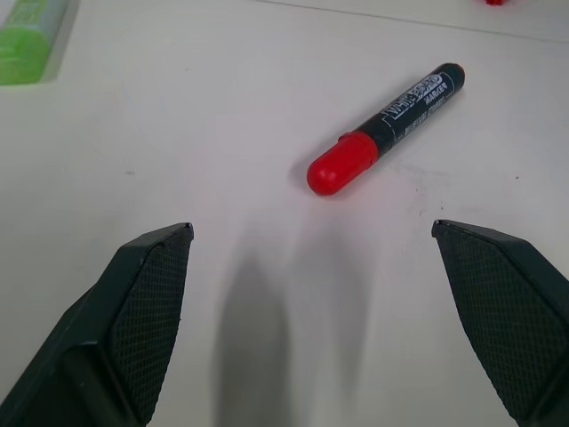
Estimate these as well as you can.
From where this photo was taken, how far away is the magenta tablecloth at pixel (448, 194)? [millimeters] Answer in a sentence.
The camera can't see the magenta tablecloth from here.
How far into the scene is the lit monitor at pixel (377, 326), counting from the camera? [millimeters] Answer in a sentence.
This photo doesn't show any lit monitor.
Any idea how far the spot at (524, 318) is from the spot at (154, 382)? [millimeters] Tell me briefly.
~73 mm
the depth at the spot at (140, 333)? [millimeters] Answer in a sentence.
The depth is 66 mm.
